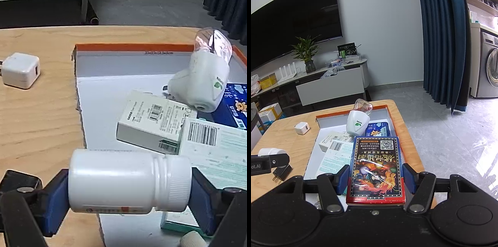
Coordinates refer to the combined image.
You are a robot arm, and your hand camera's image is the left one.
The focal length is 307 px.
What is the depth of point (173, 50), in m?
0.407
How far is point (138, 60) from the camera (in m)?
0.403
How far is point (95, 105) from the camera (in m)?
0.361
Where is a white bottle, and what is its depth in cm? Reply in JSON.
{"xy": [126, 180], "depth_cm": 13.1}
